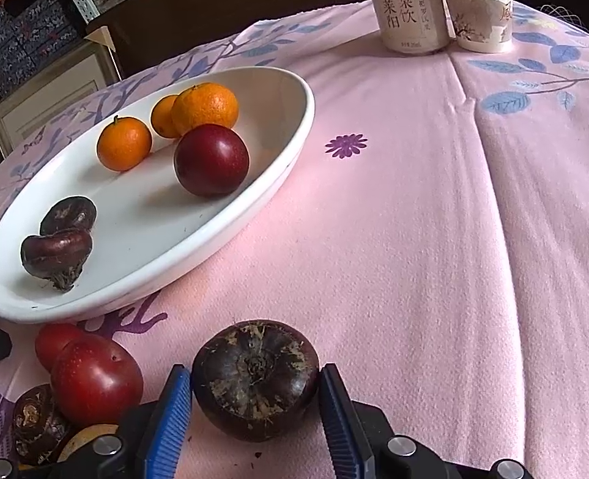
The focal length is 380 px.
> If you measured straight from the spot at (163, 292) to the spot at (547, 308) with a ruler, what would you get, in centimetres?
17.1 cm
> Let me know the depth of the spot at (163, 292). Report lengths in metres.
0.176 m
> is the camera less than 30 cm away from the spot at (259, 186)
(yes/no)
yes
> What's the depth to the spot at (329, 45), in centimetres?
36.3 cm
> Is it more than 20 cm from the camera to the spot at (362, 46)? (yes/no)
yes
